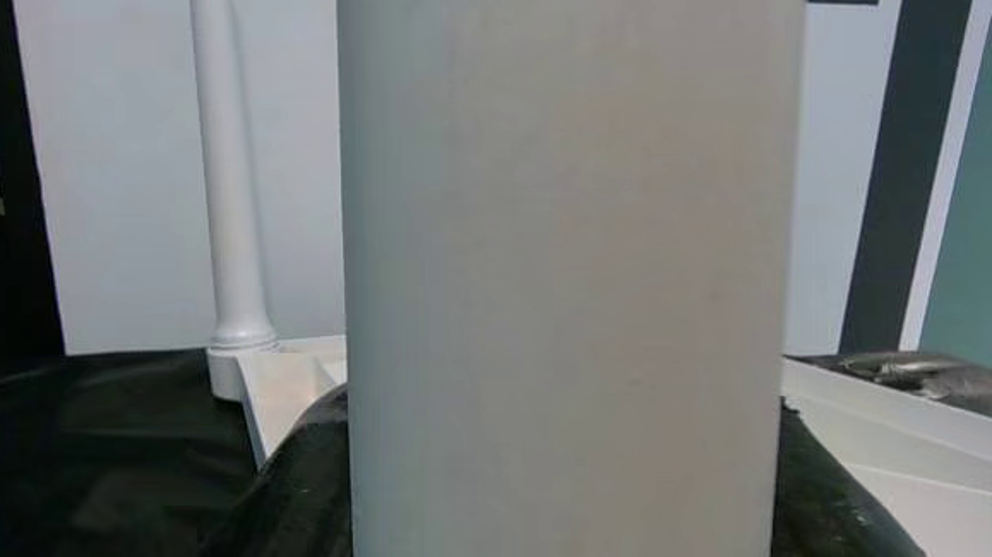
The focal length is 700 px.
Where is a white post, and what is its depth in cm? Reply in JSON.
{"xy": [571, 72], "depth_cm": 5.3}
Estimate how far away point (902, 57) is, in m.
0.68
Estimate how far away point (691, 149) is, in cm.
5.4
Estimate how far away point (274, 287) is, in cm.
57.5
